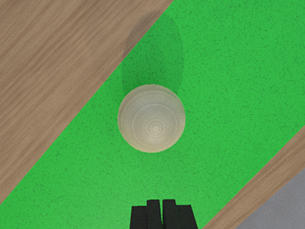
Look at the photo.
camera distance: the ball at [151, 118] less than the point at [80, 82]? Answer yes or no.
yes
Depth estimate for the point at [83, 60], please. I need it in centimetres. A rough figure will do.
About 22 centimetres.
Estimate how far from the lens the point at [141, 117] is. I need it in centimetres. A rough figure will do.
Around 18 centimetres.
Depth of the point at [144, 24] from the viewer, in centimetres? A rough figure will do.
Somewhere near 22 centimetres.
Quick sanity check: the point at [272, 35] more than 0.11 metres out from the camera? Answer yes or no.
yes
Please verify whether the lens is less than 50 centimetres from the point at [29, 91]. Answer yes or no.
yes
